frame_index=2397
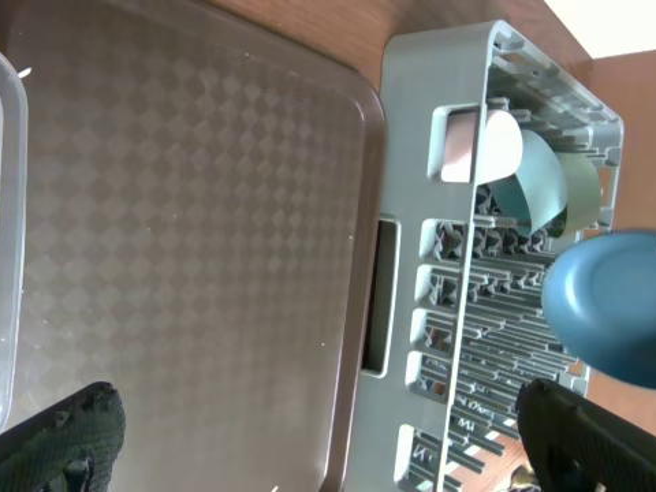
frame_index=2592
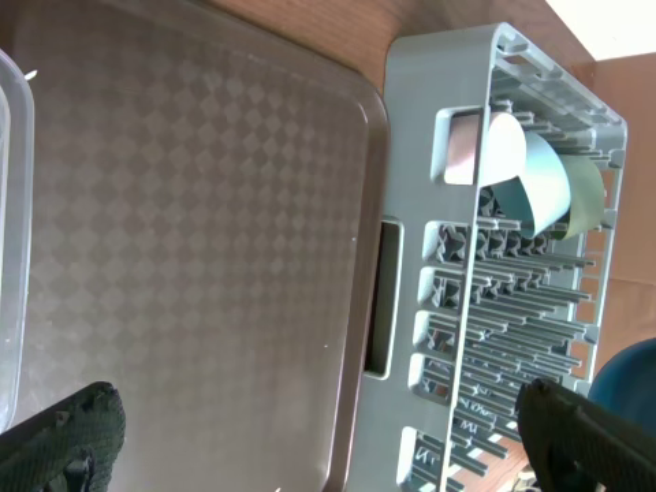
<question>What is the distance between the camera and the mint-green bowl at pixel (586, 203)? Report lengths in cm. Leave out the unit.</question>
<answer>56</answer>
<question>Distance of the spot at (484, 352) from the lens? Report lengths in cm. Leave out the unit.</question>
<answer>54</answer>
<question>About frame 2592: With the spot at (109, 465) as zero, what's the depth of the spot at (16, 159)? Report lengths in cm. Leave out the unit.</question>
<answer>12</answer>
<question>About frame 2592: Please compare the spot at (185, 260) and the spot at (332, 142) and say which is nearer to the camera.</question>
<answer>spot at (185, 260)</answer>
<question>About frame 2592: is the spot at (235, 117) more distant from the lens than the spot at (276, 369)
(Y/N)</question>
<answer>N</answer>
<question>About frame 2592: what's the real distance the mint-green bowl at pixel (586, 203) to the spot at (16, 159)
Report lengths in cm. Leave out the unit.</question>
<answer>59</answer>
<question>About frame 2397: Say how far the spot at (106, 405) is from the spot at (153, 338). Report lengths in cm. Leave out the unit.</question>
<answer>21</answer>
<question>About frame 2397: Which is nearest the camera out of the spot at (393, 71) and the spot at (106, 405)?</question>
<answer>spot at (106, 405)</answer>
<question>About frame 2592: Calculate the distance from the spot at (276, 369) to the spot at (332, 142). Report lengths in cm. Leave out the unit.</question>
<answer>19</answer>
